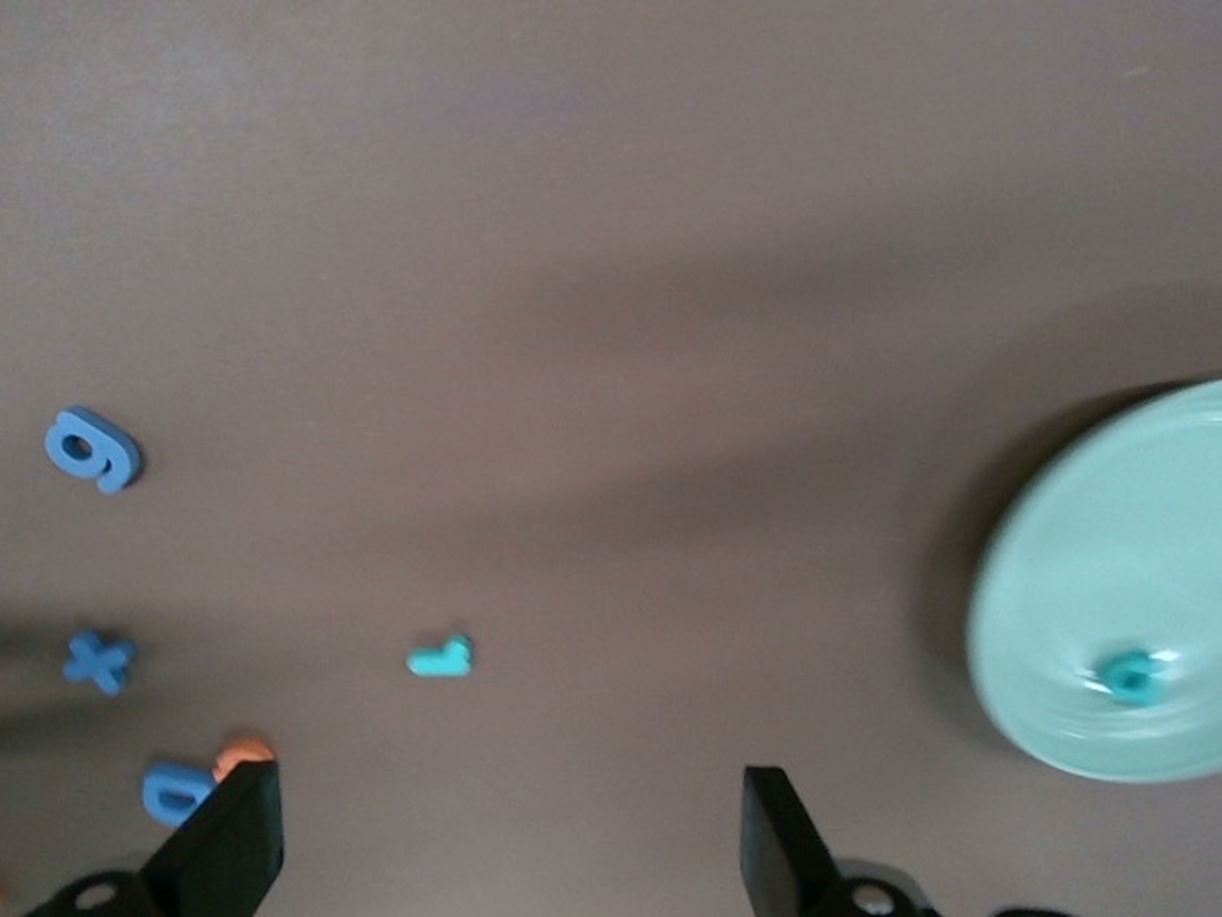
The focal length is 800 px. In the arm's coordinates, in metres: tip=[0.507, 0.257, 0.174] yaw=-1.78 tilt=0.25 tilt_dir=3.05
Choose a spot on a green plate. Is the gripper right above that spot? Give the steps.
Green plate: at (1095, 604)
Where the gripper would land: (526, 487)
Gap right in the picture ≈ 0.257 m
Gap up in the picture ≈ -0.062 m
Picture right, in the arm's axes = (cos(yaw), sin(yaw)) = (cos(-1.78), sin(-1.78)) = (-0.208, -0.978)
Picture up, in the arm's axes = (-sin(yaw), cos(yaw)) = (0.978, -0.208)
Move = gap right * picture right + gap up * picture up = 0.257 * (-0.208, -0.978) + (-0.062) * (0.978, -0.208) = (-0.114, -0.238) m
Goal = tip + move = (0.507, 0.257) + (-0.114, -0.238) = (0.393, 0.019) m
Distance to move = sqrt((-0.114)^2 + (-0.238)^2) = 0.264 m
Lined up (within 0.02 m)? 0.264 >= 0.02, so no
